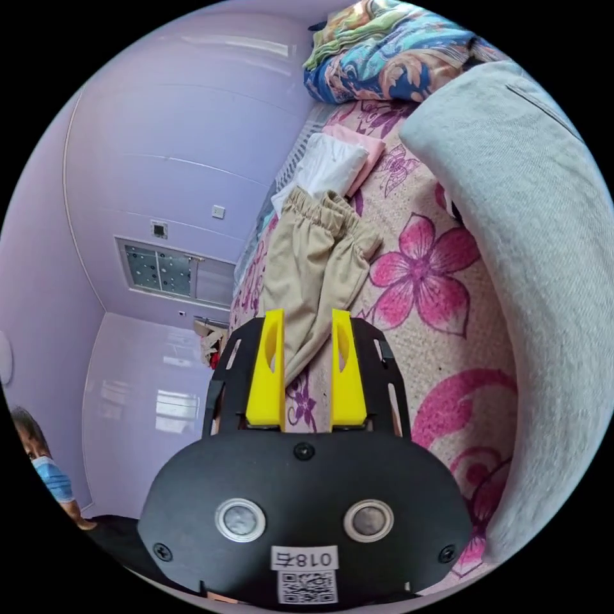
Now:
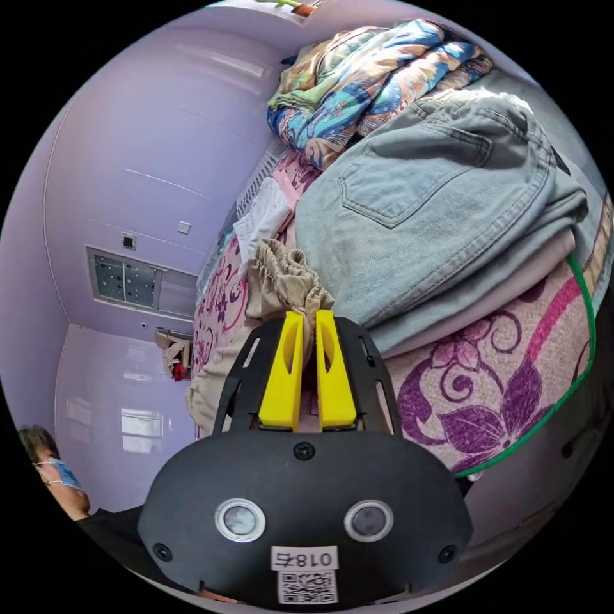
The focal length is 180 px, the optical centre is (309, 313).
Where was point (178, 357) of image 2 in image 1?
[216, 346]
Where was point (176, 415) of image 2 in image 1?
hidden
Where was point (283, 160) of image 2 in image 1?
[333, 117]
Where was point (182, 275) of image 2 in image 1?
[219, 264]
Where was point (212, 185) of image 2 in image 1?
[247, 163]
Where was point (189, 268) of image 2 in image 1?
[226, 256]
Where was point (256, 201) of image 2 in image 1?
[301, 165]
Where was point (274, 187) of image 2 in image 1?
[328, 141]
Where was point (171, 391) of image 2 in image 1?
[207, 377]
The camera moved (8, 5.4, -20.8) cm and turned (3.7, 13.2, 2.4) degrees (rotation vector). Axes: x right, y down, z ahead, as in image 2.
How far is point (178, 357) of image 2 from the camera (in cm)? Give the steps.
Same point in image 1: (216, 346)
Lens distortion: too large to triangulate
Depth by eye ≈ 223.7 cm
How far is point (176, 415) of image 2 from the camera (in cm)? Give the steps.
Same point in image 1: hidden, so can't triangulate
Depth by eye ≈ 207.3 cm
